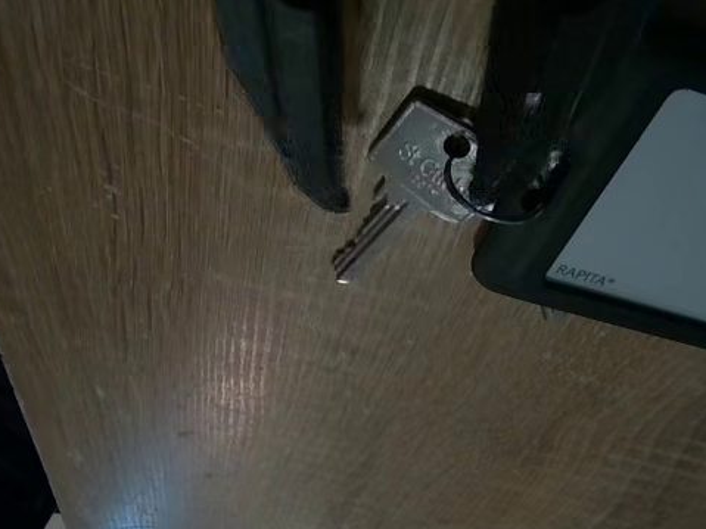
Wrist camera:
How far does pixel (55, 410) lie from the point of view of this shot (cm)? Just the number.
22.0
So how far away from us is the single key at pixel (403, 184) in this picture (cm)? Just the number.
12.9
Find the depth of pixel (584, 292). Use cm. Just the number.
13.5
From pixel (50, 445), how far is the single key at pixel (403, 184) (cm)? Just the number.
19.8
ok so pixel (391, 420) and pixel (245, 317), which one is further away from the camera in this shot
pixel (391, 420)
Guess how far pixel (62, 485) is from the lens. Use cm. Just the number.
26.9
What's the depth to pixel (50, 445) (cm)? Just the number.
24.1
